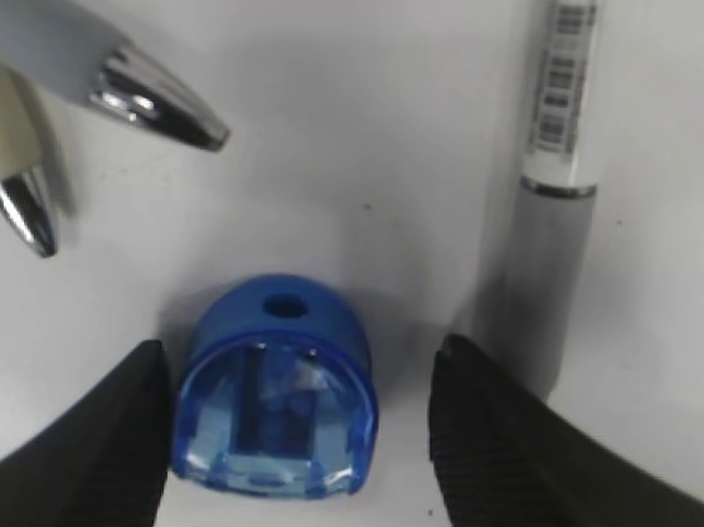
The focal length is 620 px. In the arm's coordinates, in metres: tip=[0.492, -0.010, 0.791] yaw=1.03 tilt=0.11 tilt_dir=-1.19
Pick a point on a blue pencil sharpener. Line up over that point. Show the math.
Blue pencil sharpener: at (275, 388)
Spot straight below the gripper: (297, 355)
Error right in the image ≈ -0.004 m
Error up in the image ≈ 0.006 m (as if seen from straight overhead; perspective puts the point's pixel below the landing spot)
Image right, in the arm's axes = (cos(yaw), sin(yaw)) = (cos(1.03), sin(1.03)) = (0.515, 0.857)
Image up, in the arm's axes = (-sin(yaw), cos(yaw)) = (-0.857, 0.515)
Move = error right * image right + error up * image up = -0.004 * (0.515, 0.857) + 0.006 * (-0.857, 0.515) = (-0.007, 0.000) m
Target = tip + move = (0.492, -0.010) + (-0.007, 0.000) = (0.485, -0.010) m
Distance to move = sqrt((-0.007)^2 + 0.000^2) = 0.007 m
Lined up already (within 0.02 m)? 0.007 < 0.02, so yes
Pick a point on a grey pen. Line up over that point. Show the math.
Grey pen: at (554, 200)
Spot straight below the gripper: (297, 355)
Error right in the image ≈ 0.040 m
Error up in the image ≈ 0.038 m
Image right, in the arm's axes = (cos(yaw), sin(yaw)) = (cos(1.03), sin(1.03)) = (0.515, 0.857)
Image up, in the arm's axes = (-sin(yaw), cos(yaw)) = (-0.857, 0.515)
Move = error right * image right + error up * image up = 0.040 * (0.515, 0.857) + 0.038 * (-0.857, 0.515) = (-0.012, 0.054) m
Target = tip + move = (0.492, -0.010) + (-0.012, 0.054) = (0.480, 0.044) m
Distance to move = sqrt((-0.012)^2 + 0.054^2) = 0.055 m
Lined up already (within 0.02 m)? 0.055 >= 0.02, so no
